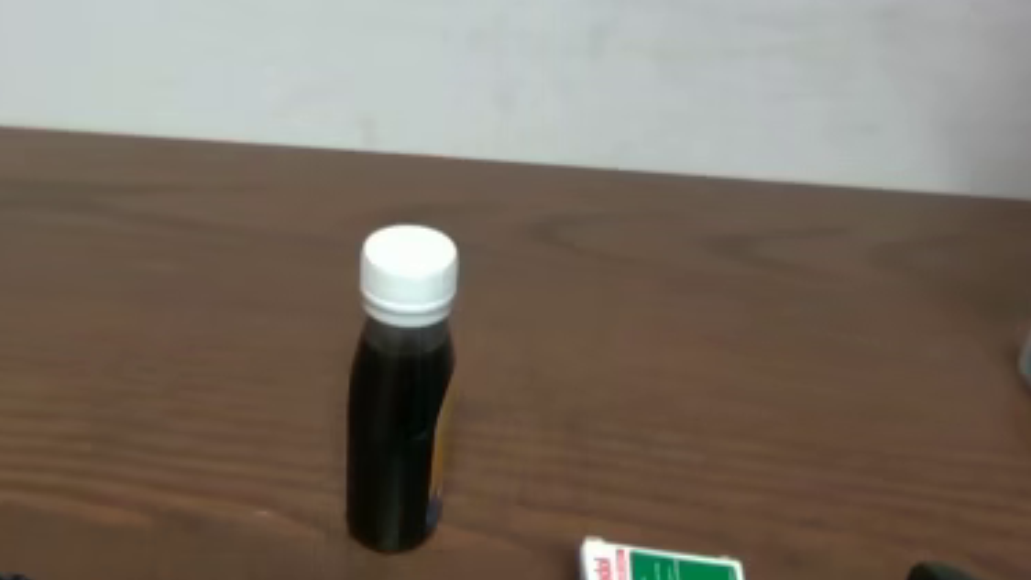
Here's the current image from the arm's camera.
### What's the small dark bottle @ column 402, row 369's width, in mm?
32 mm

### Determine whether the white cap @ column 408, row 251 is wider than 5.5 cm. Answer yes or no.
no

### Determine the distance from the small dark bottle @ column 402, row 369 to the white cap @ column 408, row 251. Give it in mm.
38 mm

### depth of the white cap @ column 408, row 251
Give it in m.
0.271 m

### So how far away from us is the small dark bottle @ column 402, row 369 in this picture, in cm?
28.0 cm

